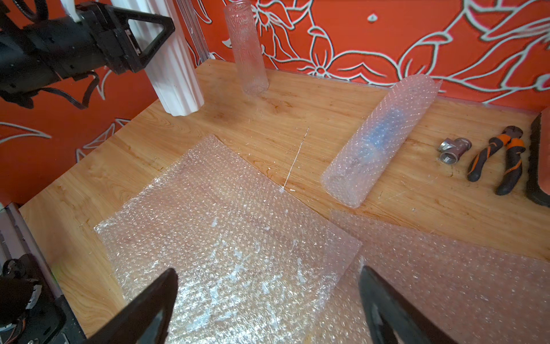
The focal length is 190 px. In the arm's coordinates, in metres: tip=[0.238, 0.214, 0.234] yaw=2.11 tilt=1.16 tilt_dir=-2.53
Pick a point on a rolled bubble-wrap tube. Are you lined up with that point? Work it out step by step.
Rolled bubble-wrap tube: pixel (381, 140)
Where the gripper would land if lowered vertically: (296, 316)
Error right in the picture ≈ 0.169 m
Error up in the picture ≈ 0.228 m
Picture right, in the arm's axes = (cos(yaw), sin(yaw)) = (cos(2.11), sin(2.11)) = (-0.513, 0.858)
Picture up, in the arm's axes = (-sin(yaw), cos(yaw)) = (-0.858, -0.513)
Move = error right × picture right + error up × picture up = 0.169 × (-0.513, 0.858) + 0.228 × (-0.858, -0.513) = (-0.282, 0.028) m
Target = tip + move = (0.238, 0.214) + (-0.282, 0.028) = (-0.044, 0.242) m
Length of the move = √((-0.282)² + 0.028²) = 0.283 m
Lined up (within 0.02 m)? 0.283 ≥ 0.02, so no
